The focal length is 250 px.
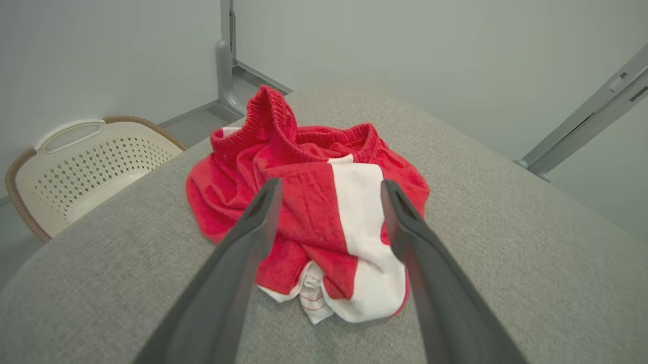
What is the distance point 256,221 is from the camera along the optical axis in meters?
0.081

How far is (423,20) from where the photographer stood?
566 mm

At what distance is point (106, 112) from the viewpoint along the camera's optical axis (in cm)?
47.0

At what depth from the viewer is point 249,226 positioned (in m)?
0.079

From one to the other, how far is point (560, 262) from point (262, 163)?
0.305 meters

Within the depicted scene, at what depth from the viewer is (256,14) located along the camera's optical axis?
0.757 metres

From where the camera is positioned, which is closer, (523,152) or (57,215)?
(57,215)

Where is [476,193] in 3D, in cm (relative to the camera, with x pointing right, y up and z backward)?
(17.2, -2.1, -27.6)

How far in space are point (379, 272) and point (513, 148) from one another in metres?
0.668

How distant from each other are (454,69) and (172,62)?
64.8 centimetres

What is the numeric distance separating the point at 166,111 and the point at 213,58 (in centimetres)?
17.5

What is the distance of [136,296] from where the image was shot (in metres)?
0.152

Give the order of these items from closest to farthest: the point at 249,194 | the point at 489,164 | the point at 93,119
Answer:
the point at 249,194 → the point at 489,164 → the point at 93,119

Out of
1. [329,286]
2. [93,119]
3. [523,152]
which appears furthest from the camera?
[523,152]

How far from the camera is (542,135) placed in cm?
57.6

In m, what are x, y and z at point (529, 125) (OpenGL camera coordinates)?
(0.493, 0.119, -0.578)

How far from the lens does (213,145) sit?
7.94 inches

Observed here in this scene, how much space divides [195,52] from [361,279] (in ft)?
2.048

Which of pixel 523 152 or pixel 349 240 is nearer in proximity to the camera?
pixel 349 240

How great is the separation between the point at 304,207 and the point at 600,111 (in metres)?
0.708

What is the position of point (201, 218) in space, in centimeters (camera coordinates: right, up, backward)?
(-9.0, -3.2, -18.2)

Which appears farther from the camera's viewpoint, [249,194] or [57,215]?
[57,215]

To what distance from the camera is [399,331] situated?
16.8 centimetres
